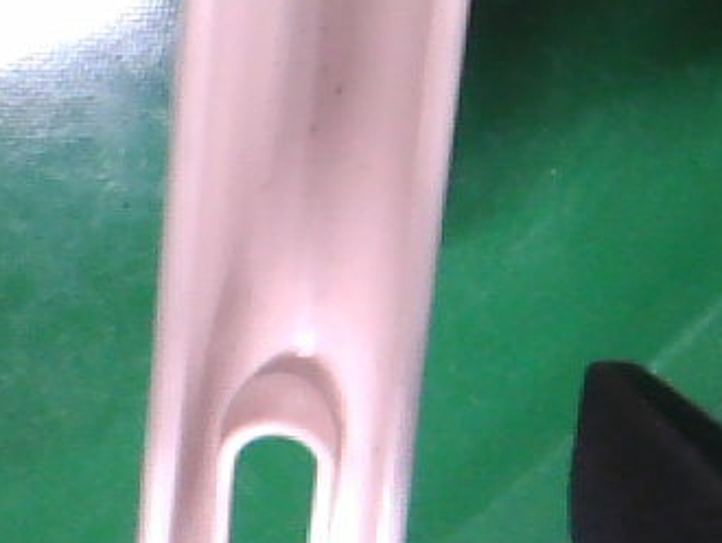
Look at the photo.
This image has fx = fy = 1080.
(1) What distance separates the spot at column 145, row 390 from the camera? (Unit: mm) No need to be exact. Write numbers in words.
Solution: Two hundred thirty-two millimetres
(2) Is the spot at column 335, row 36 nearer the camera than the spot at column 596, row 68 is? Reply YES or NO.
Solution: YES
(3) Tell me the distance from the viewpoint to the spot at column 366, row 515. (Unit: mm) No need to be exact. Write numbers in words.
Solution: One hundred thirty-five millimetres
(4) Need depth of the spot at column 648, row 279 from the camera. (Unit: mm) No need to be exact. Write numbers in words.
Solution: Two hundred sixteen millimetres
